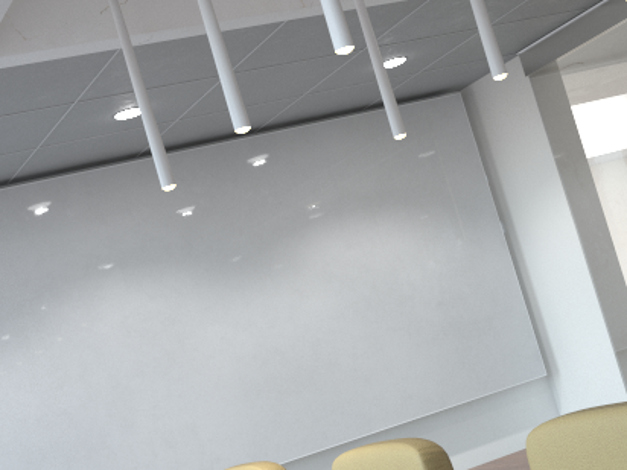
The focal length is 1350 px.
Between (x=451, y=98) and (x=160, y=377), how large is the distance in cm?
349

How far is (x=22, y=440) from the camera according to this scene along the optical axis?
30.4ft

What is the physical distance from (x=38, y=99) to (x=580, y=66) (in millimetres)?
4289

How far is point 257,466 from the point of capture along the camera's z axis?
3442 mm

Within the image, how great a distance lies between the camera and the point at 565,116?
10377mm

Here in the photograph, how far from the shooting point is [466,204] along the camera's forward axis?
11.2 m

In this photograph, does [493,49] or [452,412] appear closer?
[493,49]

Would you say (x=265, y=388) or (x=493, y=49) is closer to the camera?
(x=493, y=49)

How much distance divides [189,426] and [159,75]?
9.62 ft

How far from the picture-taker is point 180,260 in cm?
1003

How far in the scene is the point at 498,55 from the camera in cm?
624

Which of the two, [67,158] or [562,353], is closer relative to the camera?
[67,158]

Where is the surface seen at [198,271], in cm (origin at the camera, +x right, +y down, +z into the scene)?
(-85, 27, 1007)

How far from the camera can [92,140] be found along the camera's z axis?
9216mm

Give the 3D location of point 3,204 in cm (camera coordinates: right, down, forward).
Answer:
(-218, -21, 958)

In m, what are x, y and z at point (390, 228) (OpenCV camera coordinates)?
(0.62, -0.05, 10.81)

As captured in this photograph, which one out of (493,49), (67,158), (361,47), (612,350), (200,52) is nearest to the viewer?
(493,49)

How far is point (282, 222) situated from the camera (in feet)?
34.2

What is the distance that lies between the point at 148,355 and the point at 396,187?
2519 mm

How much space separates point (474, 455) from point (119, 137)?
3.94 meters

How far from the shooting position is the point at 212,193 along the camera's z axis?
10.2 m

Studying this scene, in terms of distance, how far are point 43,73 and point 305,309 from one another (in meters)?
3.69

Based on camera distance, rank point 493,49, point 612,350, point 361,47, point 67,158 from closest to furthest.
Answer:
point 493,49 < point 361,47 < point 67,158 < point 612,350
